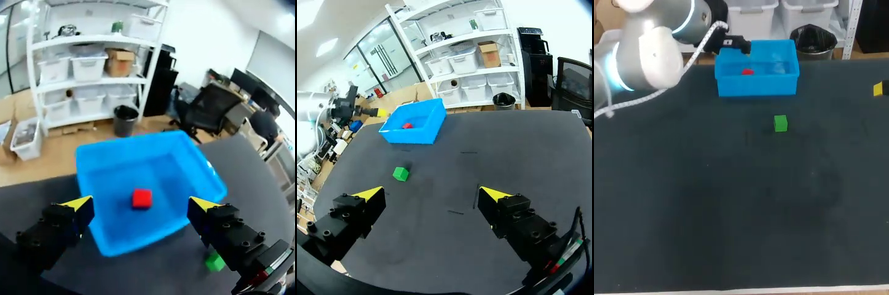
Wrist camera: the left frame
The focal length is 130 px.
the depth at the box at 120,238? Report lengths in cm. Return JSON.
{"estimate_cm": 17.4}
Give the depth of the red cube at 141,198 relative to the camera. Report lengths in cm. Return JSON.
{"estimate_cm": 20.0}
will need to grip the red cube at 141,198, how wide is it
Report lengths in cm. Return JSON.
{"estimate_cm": 3.3}
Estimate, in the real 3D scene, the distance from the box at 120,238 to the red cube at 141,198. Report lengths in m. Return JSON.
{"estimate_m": 0.079}
